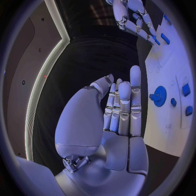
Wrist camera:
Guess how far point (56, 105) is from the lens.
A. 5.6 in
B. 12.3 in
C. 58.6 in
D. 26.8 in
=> D
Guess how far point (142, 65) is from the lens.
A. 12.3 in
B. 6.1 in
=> A
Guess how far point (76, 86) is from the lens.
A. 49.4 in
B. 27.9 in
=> B
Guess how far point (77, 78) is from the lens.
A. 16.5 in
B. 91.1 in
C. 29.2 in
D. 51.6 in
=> C
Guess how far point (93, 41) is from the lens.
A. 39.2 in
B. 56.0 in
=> A
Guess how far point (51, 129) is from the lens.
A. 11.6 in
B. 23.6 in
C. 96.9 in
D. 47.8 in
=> B
